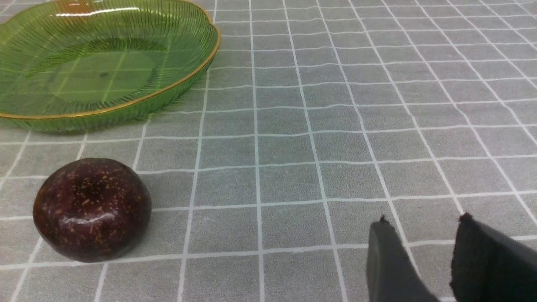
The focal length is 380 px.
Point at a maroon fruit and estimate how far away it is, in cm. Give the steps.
Location: (92, 207)
Endpoints: (62, 167), (123, 253)
Size in the image = sqrt((123 - 62)^2 + (253 - 167)^2) = 105 px
True size ≈ 6.6 cm
Distance = focal length * true size / size in the image = 380 * 6.6 / 105 = 23.9 cm
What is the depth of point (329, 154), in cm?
32.6
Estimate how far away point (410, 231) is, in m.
0.27
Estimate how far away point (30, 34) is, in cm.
42.2
